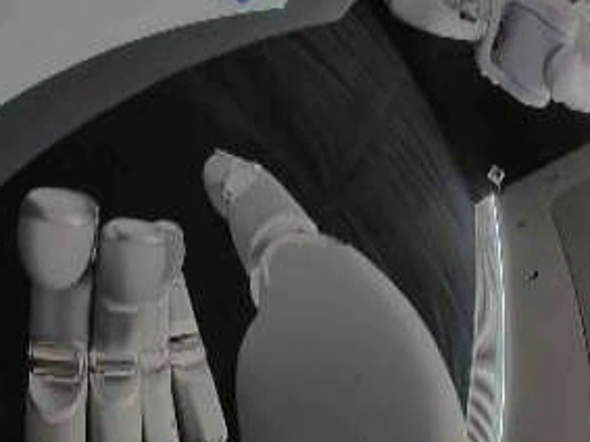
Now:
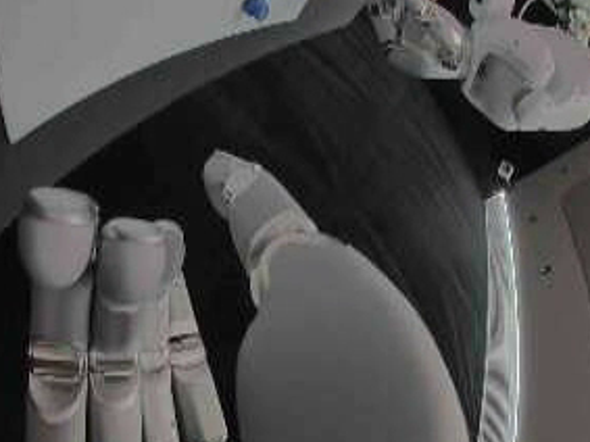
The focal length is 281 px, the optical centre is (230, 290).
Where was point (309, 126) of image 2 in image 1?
[299, 121]
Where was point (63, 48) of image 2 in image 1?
[40, 20]
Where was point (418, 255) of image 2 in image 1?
[406, 254]
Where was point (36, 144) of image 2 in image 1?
[14, 118]
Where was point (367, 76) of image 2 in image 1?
[360, 75]
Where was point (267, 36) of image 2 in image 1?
[252, 22]
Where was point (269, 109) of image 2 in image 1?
[259, 103]
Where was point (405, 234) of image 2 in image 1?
[394, 233]
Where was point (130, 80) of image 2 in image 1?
[110, 57]
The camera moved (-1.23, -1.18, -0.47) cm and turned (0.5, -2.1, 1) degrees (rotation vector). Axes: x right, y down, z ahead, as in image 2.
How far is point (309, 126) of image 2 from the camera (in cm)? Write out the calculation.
Match in image 1: (299, 121)
Lens distortion: too large to triangulate
Estimated depth ≈ 99.3 cm
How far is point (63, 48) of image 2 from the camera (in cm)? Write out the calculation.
Match in image 1: (40, 20)
Lens distortion: too large to triangulate
Estimated depth ≈ 11.9 cm
